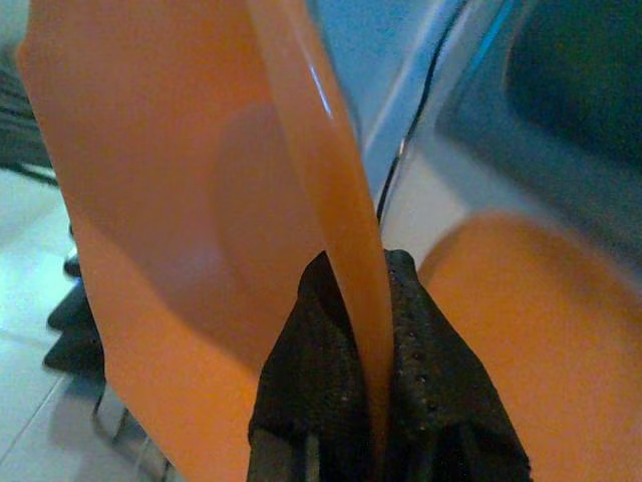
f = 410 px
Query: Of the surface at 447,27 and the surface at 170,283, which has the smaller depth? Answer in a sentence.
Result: Of the surface at 447,27 and the surface at 170,283, the shallower in depth is the surface at 170,283.
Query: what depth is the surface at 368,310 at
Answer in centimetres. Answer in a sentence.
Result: Relative to the camera, the surface at 368,310 sits at a depth of 6.3 cm.
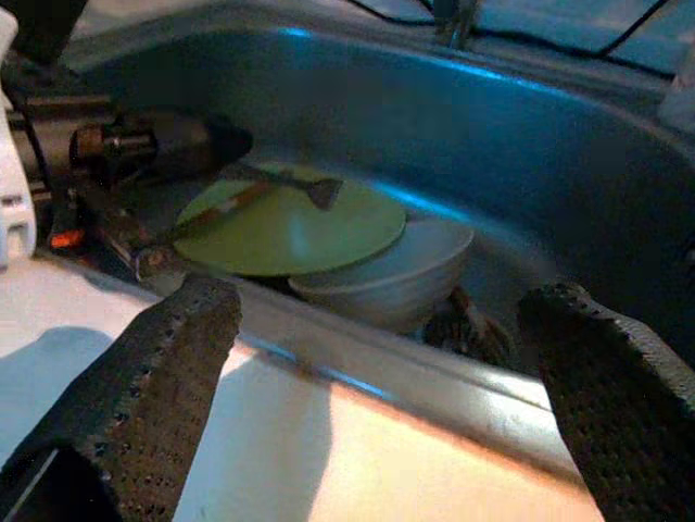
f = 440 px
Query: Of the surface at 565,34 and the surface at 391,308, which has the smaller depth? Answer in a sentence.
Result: Of the surface at 565,34 and the surface at 391,308, the shallower in depth is the surface at 391,308.
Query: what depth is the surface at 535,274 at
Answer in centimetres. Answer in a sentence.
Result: Relative to the camera, the surface at 535,274 sits at a depth of 44.0 cm.
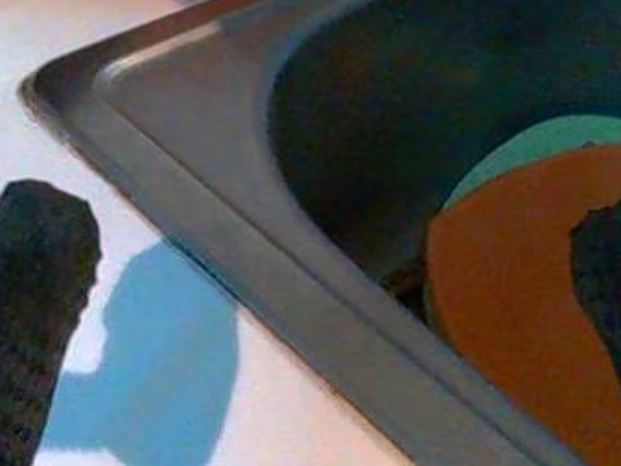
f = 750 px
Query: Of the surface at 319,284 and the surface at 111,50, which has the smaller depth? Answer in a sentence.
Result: Of the surface at 319,284 and the surface at 111,50, the shallower in depth is the surface at 319,284.
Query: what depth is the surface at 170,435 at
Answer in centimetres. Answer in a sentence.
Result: Relative to the camera, the surface at 170,435 sits at a depth of 17.5 cm.
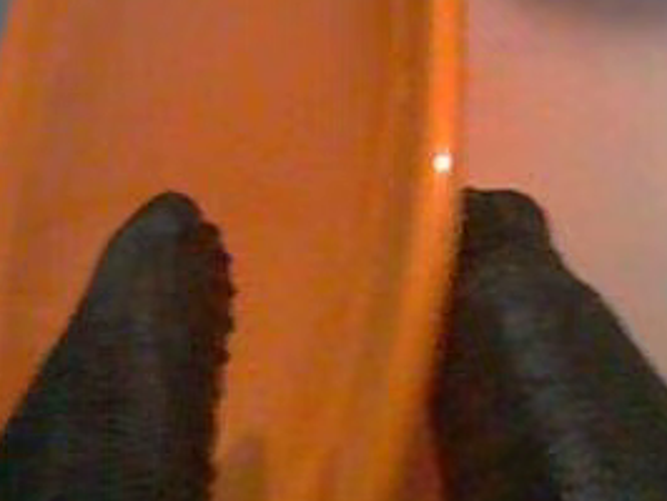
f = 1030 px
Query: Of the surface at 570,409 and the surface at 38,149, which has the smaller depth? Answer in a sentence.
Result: Of the surface at 570,409 and the surface at 38,149, the shallower in depth is the surface at 570,409.
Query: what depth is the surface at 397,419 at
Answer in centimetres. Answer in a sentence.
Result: Relative to the camera, the surface at 397,419 sits at a depth of 8.2 cm.
